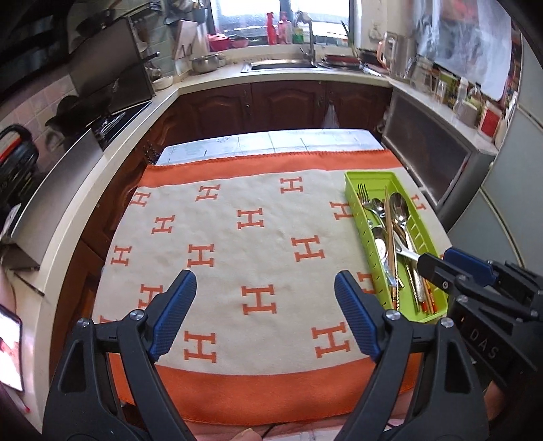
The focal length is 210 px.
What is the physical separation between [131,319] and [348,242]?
1.051ft

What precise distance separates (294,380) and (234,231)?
0.824 feet

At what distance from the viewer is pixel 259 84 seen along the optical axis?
828 mm

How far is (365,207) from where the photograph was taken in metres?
0.364

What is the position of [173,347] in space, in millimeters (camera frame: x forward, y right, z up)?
(224, -127, -185)

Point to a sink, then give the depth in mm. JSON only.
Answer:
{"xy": [282, 64], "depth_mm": 1000}

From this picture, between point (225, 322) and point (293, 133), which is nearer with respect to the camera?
point (225, 322)

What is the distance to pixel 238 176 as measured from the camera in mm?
448

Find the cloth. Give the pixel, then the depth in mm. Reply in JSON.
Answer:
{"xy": [238, 244], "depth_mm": 334}

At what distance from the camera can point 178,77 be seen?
882 mm

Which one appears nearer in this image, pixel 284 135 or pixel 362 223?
pixel 362 223

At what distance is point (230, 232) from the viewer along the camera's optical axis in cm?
35.1

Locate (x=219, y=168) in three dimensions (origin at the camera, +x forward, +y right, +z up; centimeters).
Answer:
(47.3, -11.0, 10.5)

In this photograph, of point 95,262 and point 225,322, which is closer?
point 225,322

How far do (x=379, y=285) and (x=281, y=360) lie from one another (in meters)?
0.166

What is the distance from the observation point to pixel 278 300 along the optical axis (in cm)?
26.9

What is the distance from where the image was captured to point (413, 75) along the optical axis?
704mm

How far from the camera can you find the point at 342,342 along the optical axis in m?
0.220

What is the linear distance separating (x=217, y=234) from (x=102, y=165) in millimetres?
358
